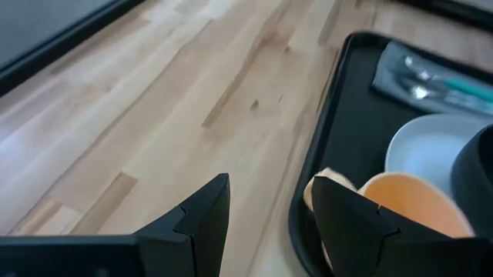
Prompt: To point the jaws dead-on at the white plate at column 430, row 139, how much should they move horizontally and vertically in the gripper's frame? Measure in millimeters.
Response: Right: 240 mm and down: 59 mm.

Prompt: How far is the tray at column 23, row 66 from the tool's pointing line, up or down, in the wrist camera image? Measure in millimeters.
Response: Up: 38 mm.

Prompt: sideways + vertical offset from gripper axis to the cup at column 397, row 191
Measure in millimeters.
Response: Right: 113 mm and down: 53 mm.

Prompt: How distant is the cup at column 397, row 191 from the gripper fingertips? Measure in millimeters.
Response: 150 mm.

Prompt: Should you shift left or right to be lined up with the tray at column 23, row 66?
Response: Left.

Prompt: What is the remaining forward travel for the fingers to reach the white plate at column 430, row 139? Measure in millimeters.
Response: 227 mm.

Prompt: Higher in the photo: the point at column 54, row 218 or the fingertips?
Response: The fingertips.

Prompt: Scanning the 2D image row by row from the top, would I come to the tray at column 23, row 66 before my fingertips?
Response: Yes.

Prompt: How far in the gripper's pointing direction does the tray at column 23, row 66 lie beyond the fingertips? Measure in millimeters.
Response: 230 mm.

